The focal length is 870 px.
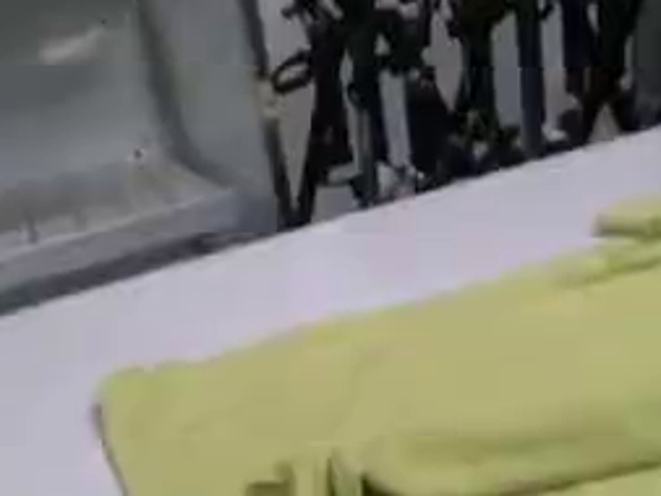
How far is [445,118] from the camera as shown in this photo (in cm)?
113.6

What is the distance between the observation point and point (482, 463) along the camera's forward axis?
307 millimetres

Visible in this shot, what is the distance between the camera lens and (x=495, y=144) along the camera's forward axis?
1304 mm

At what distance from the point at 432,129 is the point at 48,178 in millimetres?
581

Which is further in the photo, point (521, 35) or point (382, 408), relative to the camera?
point (521, 35)

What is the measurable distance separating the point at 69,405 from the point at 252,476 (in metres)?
0.12

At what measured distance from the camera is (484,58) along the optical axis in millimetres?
1271

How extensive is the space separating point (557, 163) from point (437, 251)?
0.590 ft

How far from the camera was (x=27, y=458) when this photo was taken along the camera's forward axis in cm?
35.2

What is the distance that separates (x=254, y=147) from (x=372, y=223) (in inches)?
15.29

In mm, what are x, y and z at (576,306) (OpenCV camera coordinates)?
(107, 28, 412)

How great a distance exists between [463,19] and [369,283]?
0.81 metres

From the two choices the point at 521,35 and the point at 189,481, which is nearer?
the point at 189,481

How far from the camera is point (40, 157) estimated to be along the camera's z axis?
4.261ft

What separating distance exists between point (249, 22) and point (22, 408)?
585 mm

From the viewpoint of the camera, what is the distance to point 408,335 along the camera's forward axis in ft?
1.32

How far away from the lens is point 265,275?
532 millimetres

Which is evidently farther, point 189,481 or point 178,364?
point 178,364

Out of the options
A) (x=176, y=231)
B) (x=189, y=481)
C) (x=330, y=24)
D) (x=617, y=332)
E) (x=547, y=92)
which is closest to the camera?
(x=189, y=481)

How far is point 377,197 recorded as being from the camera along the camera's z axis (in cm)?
121.0

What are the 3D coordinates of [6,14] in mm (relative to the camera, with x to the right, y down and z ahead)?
(-475, -345, 1247)

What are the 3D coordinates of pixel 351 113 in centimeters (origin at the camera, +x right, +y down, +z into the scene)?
(2.1, -18.0, 123.4)

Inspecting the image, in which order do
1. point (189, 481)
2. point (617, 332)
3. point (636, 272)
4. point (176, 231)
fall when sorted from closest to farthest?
point (189, 481), point (617, 332), point (636, 272), point (176, 231)
